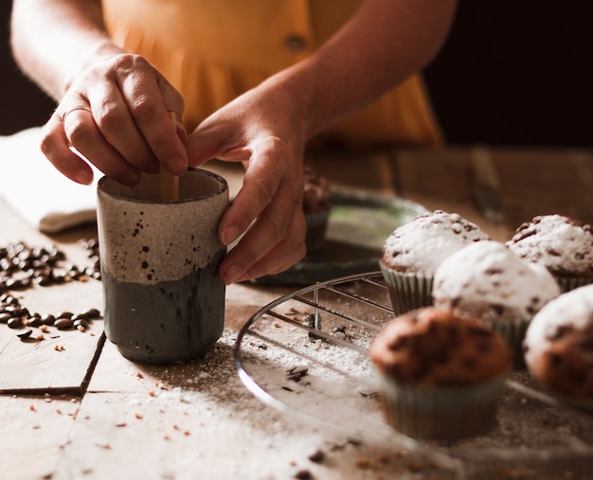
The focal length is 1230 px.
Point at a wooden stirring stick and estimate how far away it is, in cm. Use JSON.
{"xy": [169, 176], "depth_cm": 71.0}
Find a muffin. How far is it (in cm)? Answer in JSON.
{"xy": [440, 374], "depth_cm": 59.8}
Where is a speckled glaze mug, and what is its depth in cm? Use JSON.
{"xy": [163, 267], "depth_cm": 69.7}
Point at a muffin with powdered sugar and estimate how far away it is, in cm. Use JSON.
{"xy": [494, 290], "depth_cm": 66.2}
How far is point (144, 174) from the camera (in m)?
0.737
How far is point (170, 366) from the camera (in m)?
0.734
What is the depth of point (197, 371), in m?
0.727
